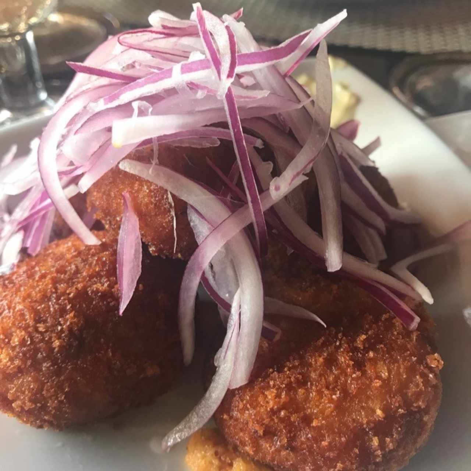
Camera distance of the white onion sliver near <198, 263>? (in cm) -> 19.3 cm
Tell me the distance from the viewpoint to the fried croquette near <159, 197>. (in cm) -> 19.9 cm
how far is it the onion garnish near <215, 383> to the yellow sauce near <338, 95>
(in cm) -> 14.9 cm
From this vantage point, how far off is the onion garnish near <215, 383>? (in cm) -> 19.1 cm
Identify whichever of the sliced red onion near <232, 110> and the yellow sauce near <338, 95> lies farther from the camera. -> The yellow sauce
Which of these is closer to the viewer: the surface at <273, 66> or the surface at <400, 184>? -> The surface at <273, 66>
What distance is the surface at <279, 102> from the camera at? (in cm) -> 19.9 cm
